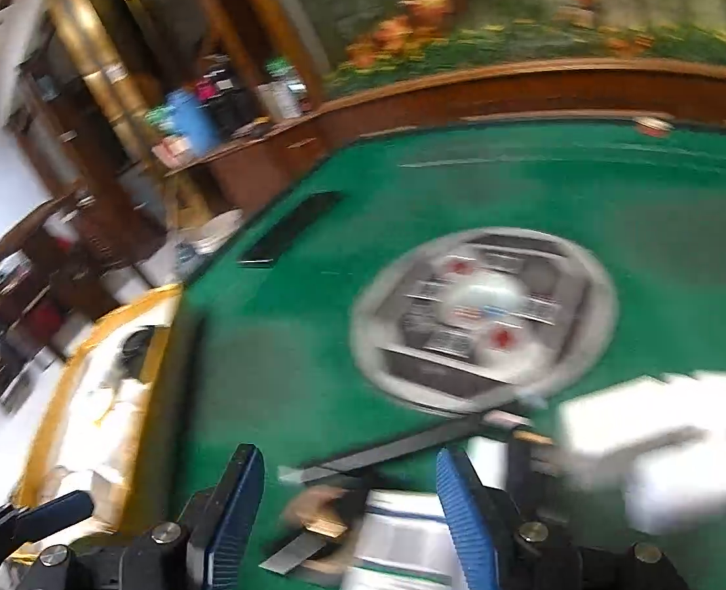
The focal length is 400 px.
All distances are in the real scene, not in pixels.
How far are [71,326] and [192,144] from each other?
2.592m

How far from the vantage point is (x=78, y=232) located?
363.4cm

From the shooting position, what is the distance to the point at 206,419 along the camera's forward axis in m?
0.299

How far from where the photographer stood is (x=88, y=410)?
31.9cm

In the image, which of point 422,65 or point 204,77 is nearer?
point 422,65

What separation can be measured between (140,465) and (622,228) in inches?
16.50

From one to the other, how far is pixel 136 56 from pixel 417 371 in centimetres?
238.9

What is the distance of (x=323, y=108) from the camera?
4.738ft

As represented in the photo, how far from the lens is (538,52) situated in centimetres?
99.2

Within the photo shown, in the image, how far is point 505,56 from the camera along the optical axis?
105.2cm

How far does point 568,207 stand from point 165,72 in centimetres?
233.6

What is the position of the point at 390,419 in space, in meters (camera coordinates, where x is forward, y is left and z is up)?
(0.238, -0.017, -0.076)

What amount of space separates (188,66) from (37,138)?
3.098 meters

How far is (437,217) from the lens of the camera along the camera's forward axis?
0.407m

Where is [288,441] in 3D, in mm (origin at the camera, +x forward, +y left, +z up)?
(253, 50, -97)

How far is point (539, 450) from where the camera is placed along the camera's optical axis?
6.68 inches

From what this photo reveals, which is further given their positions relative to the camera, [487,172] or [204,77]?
[204,77]

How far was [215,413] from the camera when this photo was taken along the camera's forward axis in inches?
11.86

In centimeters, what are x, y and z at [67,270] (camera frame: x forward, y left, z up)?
(81.0, 73.0, 8.7)

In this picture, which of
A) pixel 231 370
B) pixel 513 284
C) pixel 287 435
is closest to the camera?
pixel 287 435

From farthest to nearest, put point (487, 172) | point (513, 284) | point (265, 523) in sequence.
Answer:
point (487, 172) → point (513, 284) → point (265, 523)

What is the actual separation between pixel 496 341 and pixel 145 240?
3.815 metres

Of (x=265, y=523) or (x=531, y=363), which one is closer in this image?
(x=265, y=523)
